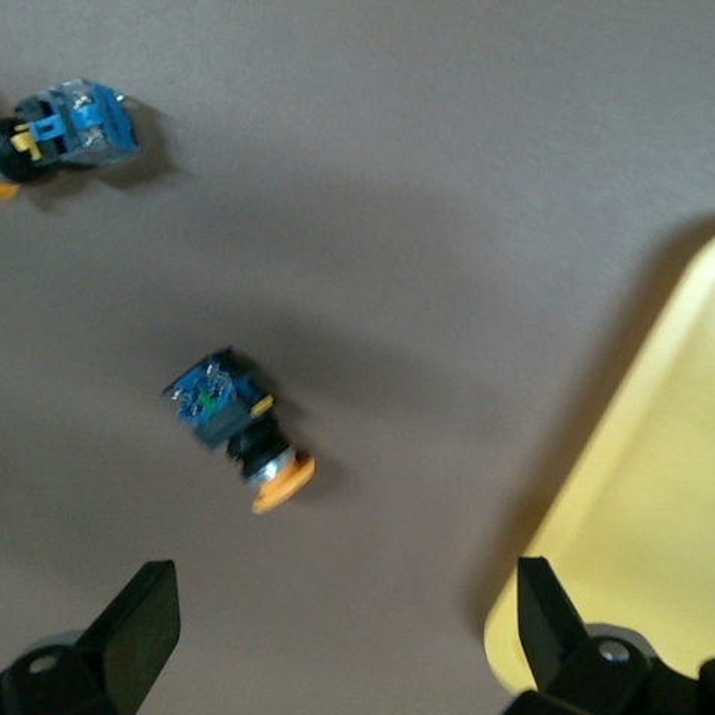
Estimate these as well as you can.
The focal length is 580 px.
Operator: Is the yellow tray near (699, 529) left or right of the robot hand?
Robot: Right
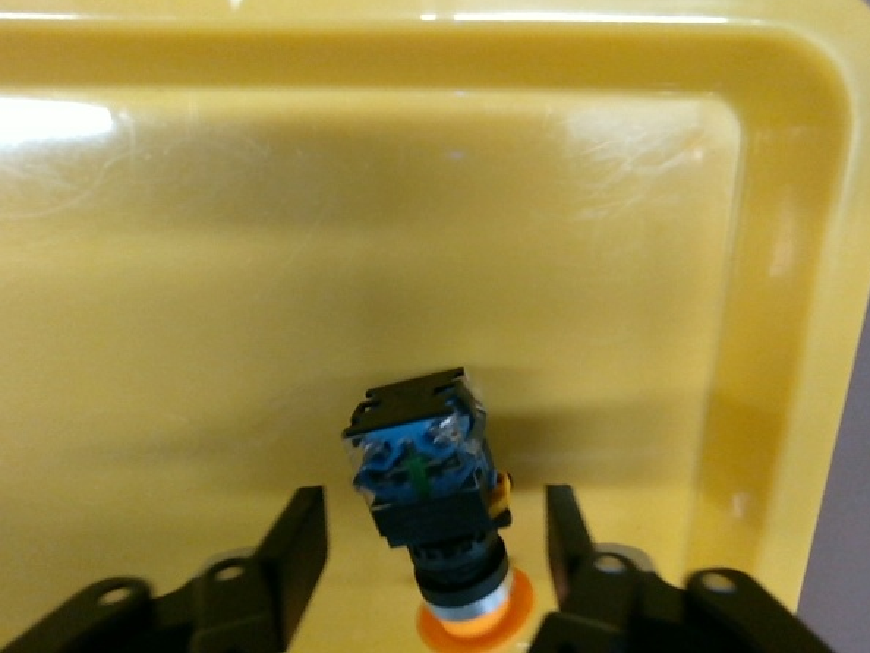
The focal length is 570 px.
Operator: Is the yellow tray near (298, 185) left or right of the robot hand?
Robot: Left
